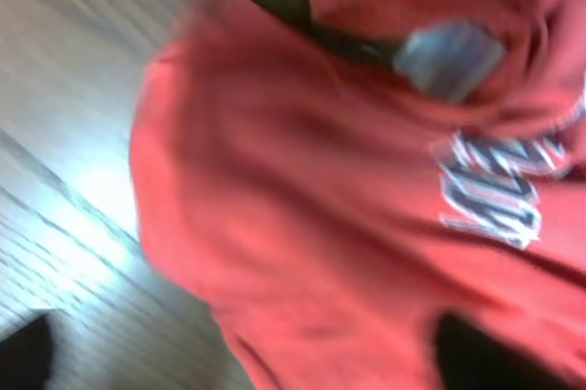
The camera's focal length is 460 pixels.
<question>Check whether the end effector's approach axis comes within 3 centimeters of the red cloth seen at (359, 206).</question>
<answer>No.</answer>
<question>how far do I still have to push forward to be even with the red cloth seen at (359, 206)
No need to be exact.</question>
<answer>4 inches from the fingertips.</answer>
